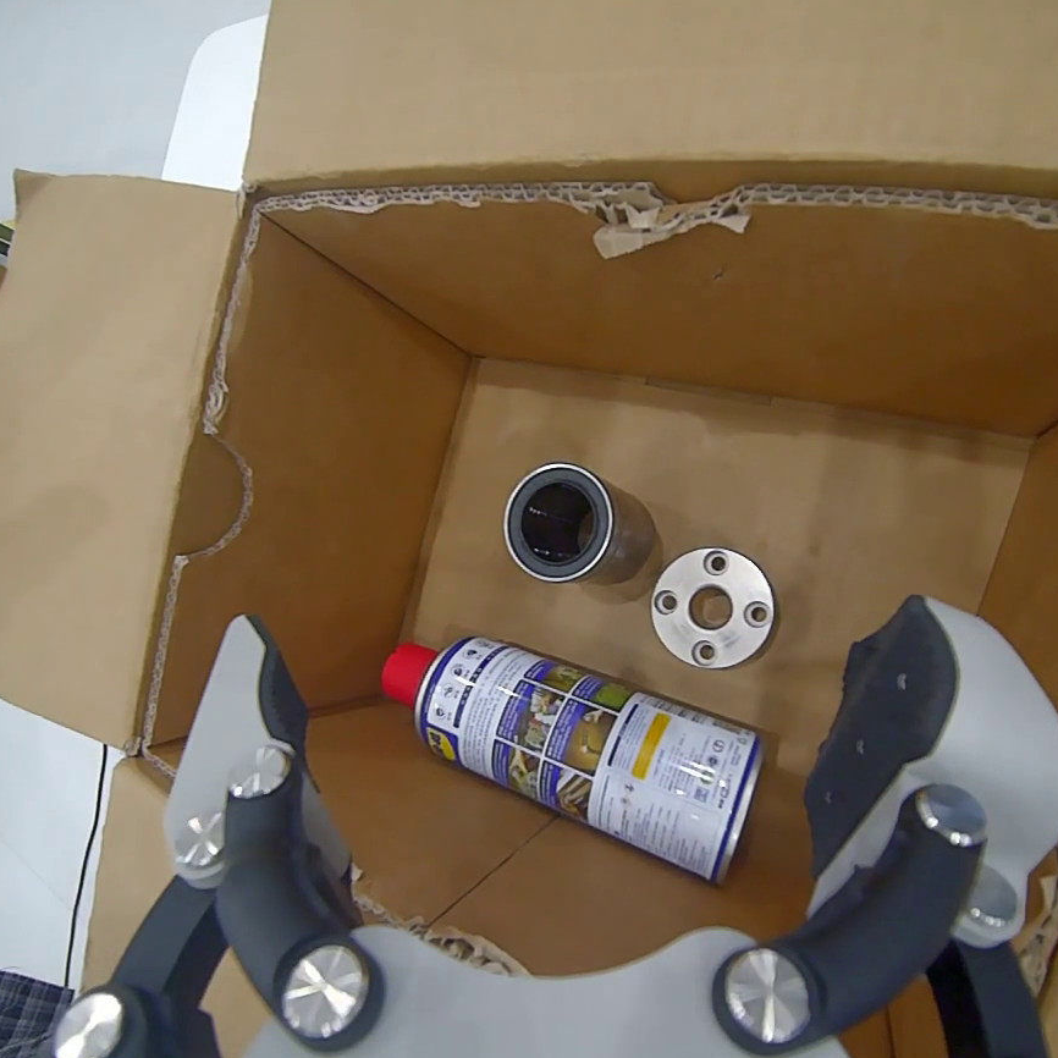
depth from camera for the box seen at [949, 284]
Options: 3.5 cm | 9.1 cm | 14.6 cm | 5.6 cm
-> 14.6 cm
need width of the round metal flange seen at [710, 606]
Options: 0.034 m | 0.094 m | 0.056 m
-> 0.056 m
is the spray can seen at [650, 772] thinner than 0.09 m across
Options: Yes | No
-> Yes
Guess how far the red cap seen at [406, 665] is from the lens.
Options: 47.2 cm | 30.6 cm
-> 30.6 cm
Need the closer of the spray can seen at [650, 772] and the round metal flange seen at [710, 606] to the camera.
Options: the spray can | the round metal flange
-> the spray can
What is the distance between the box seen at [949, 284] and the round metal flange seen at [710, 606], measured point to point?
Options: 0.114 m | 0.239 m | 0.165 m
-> 0.165 m
